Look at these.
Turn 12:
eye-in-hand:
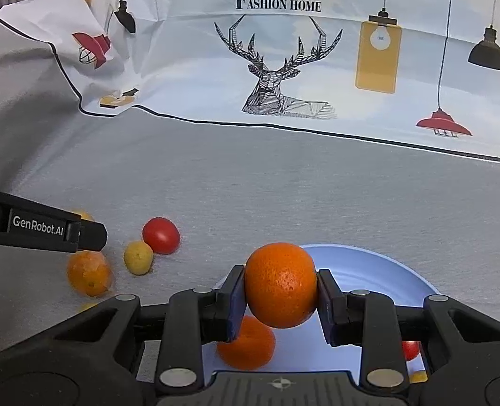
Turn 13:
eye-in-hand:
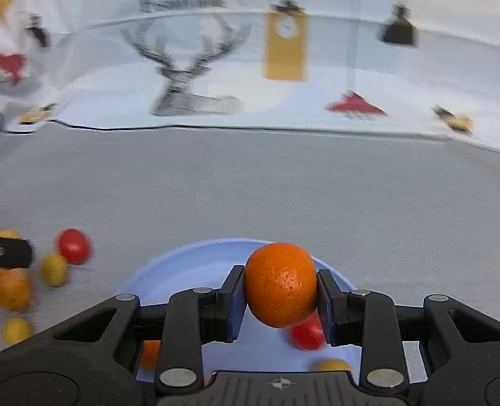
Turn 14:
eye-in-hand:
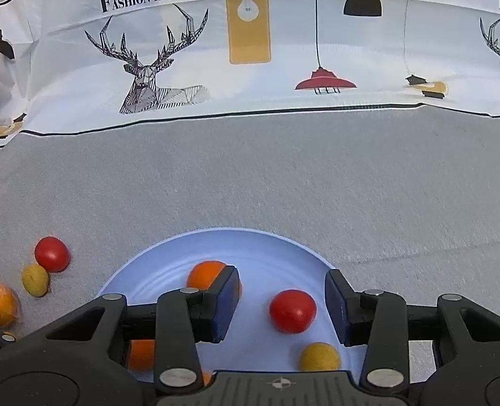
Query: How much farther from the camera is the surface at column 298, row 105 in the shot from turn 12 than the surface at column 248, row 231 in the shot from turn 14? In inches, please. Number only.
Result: 7.9
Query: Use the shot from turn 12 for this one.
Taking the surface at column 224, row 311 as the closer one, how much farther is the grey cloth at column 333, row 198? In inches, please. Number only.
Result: 9.8
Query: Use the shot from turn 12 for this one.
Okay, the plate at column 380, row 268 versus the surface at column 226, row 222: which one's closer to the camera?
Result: plate at column 380, row 268
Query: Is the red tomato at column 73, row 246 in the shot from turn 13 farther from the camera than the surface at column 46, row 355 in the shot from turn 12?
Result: Yes
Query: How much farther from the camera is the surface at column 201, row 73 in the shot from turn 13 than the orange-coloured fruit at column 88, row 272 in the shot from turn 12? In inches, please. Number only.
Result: 10.0
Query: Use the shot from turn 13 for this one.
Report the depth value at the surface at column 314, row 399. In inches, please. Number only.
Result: 2.1
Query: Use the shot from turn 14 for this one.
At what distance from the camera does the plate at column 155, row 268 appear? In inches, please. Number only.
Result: 10.6
